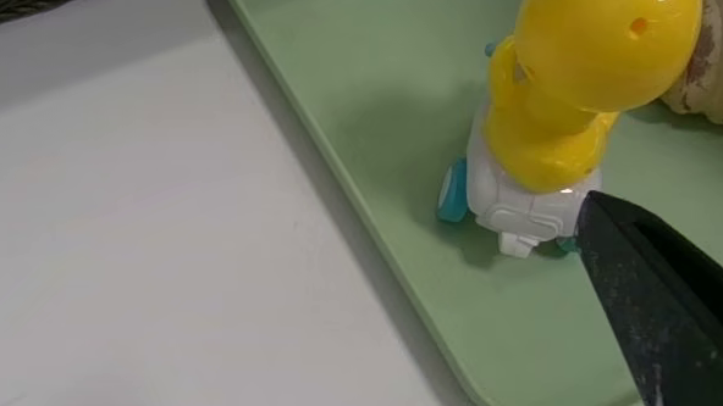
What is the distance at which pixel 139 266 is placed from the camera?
0.957ft

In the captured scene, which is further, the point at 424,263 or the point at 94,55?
the point at 94,55

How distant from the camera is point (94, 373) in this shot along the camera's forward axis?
26.7cm

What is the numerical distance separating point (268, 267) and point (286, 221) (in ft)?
0.072

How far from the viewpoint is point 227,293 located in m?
0.292

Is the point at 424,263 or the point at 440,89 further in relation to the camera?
the point at 440,89

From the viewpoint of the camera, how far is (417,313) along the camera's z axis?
0.988ft

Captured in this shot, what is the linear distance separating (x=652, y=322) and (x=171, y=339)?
7.99 inches

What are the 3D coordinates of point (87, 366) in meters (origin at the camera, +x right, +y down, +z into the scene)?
(-0.098, 0.059, 0.268)

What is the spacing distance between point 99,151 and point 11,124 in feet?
0.133

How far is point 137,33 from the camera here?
1.152ft

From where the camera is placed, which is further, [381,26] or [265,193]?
[381,26]

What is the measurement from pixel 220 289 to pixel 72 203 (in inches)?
2.78

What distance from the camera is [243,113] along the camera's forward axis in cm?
33.6

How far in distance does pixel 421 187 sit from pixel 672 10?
11.9 cm

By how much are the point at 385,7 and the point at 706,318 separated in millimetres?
298

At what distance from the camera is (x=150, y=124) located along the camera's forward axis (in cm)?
32.6

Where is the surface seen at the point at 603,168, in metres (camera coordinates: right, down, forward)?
(0.097, -0.014, 0.347)

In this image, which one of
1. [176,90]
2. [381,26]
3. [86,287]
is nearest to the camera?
[86,287]

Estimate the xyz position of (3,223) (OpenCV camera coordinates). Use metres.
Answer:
(-0.141, 0.008, 0.291)

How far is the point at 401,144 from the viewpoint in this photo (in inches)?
13.27

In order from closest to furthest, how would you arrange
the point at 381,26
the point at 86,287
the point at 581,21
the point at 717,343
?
1. the point at 717,343
2. the point at 581,21
3. the point at 86,287
4. the point at 381,26

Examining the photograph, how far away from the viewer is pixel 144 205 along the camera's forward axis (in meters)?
0.306
